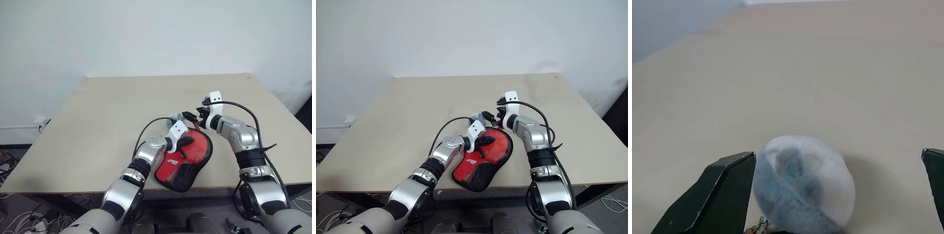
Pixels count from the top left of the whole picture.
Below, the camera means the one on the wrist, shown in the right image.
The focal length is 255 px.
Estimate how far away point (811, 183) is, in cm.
15.5
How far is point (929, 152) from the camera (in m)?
0.097
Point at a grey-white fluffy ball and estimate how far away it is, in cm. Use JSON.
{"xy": [803, 184], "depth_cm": 15.3}
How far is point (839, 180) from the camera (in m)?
0.165
